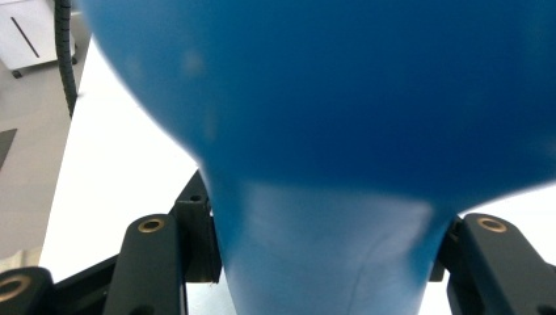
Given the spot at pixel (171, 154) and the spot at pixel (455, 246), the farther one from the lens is the spot at pixel (171, 154).
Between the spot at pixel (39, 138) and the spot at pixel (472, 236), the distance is 178.7 centimeters.
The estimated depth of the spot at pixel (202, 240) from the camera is 7.9 centimeters.
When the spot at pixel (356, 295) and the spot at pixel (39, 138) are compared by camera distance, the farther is the spot at pixel (39, 138).
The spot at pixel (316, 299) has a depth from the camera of 7.4 centimeters.
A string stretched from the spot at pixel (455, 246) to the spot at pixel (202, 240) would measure 6.7 centimeters.
